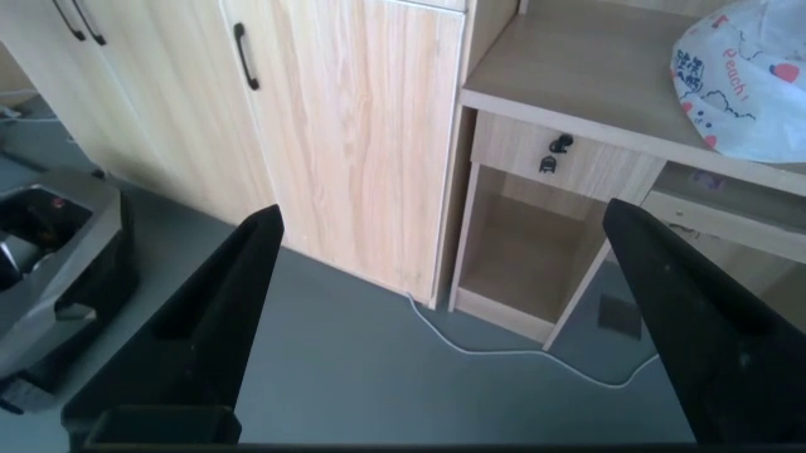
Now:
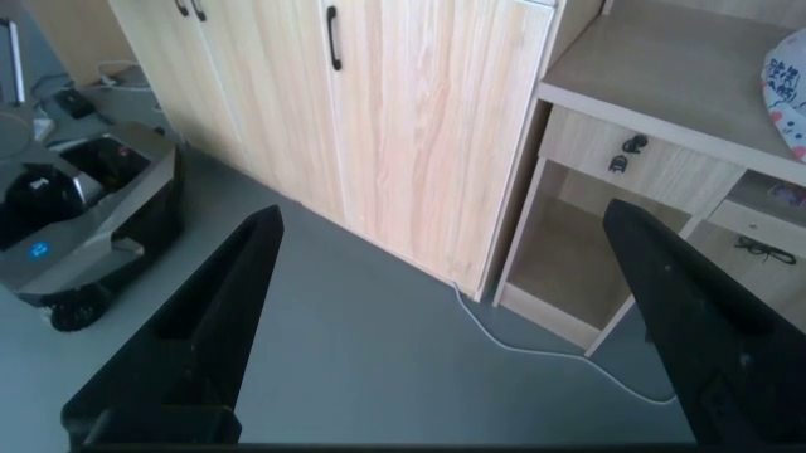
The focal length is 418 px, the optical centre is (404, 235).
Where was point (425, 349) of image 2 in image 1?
[384, 365]
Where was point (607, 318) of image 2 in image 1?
[559, 312]
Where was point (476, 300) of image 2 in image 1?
[431, 307]
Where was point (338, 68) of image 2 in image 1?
[255, 87]
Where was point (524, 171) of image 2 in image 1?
[460, 177]
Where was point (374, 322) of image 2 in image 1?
[329, 344]
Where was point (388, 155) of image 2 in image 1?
[321, 172]
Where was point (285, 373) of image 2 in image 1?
[238, 411]
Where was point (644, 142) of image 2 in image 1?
[569, 142]
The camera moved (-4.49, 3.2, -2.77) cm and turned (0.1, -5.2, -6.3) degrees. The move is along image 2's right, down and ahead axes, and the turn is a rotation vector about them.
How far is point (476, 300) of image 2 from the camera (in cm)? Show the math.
Same point in image 1: (431, 307)
Lens distortion: small
Without the rotation = (431, 307) rotated by (-0.1, 5.2, 6.3) degrees = (461, 313)
Shift in x = 461 - 476 = -15 px
Pixels from centre = 461 - 404 = 57 px
Depth = (focal length * move right - pixels from centre * move ahead) / shift = (418 * (-4.49) - 57 * (-2.77)) / (-15) = (-1876.82 - (-157.89)) / (-15) = -1718.93 / (-15) = 114.6 cm
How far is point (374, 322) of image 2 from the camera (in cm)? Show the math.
Same point in image 1: (329, 344)
Lens distortion: small
Without the rotation = (329, 344) rotated by (-0.1, 5.2, 6.3) degrees = (356, 337)
Shift in x = 356 - 374 = -18 px
Pixels from centre = 356 - 404 = -48 px
Depth = (focal length * move right - pixels from centre * move ahead) / shift = (418 * (-4.49) - (-48) * (-2.77)) / (-18) = (-1876.82 - 132.96) / (-18) = -2009.78 / (-18) = 111.7 cm
